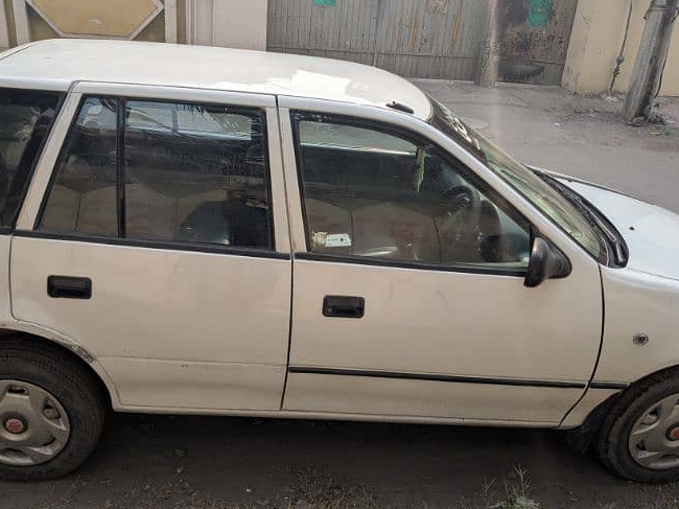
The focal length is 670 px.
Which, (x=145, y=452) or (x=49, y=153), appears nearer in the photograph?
(x=49, y=153)

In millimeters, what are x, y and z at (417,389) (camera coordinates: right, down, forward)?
(330, 573, 2871)

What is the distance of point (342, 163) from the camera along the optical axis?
281 centimetres

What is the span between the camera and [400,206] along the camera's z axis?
2.83 m

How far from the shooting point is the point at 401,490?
3065mm

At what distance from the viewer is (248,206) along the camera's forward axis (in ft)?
8.79

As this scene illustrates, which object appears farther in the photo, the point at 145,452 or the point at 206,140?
the point at 145,452

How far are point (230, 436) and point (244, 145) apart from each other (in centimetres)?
151

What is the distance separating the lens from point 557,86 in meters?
12.6

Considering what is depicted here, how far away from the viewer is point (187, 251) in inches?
103

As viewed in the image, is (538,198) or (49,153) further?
(538,198)

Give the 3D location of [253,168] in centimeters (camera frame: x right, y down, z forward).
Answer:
(-35, -35, 268)

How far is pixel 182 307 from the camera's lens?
2.64 meters

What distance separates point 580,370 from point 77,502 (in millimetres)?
2215

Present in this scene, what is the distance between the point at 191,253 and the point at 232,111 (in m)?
0.59

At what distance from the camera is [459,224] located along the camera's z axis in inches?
111

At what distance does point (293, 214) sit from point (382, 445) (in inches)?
54.3

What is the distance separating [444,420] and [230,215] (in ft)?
4.31

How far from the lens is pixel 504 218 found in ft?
9.17

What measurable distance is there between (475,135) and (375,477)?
1706 millimetres

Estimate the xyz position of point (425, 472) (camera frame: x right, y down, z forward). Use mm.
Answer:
(407, 1033, 3206)
